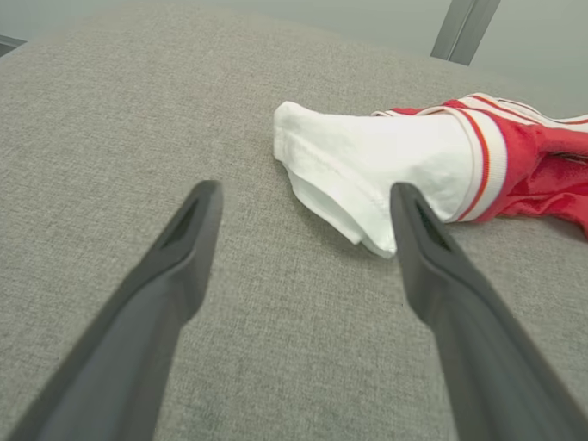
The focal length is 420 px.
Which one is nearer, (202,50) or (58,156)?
(58,156)

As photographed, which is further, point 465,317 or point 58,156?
point 58,156

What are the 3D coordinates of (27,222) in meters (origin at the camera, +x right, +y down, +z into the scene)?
(-0.125, 0.001, 0.197)

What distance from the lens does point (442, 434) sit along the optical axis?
6.68 inches

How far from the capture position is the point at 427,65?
1.320 feet

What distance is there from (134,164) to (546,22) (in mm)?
719

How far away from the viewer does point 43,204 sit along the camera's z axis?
0.20 m

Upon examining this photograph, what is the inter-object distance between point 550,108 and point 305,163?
28.6 cm

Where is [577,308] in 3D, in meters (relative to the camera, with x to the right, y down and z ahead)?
(0.141, 0.044, 0.213)

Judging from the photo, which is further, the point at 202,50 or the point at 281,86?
the point at 202,50

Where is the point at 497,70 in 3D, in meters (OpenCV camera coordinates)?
(0.362, -0.267, 0.720)

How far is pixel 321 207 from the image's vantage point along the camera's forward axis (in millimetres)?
211

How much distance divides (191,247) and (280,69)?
279 mm

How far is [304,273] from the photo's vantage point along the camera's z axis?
7.92 inches

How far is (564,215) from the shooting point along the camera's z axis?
246mm

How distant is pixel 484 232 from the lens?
0.24 metres

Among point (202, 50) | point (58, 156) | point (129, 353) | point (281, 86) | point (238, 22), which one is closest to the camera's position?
point (129, 353)

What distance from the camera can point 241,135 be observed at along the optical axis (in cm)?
26.1

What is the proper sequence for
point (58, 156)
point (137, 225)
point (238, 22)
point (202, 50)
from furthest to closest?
point (238, 22)
point (202, 50)
point (58, 156)
point (137, 225)

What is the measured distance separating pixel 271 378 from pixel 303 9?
690mm

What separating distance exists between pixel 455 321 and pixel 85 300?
15.5 cm

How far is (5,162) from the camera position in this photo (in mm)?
221

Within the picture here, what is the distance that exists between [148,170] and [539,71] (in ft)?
2.42
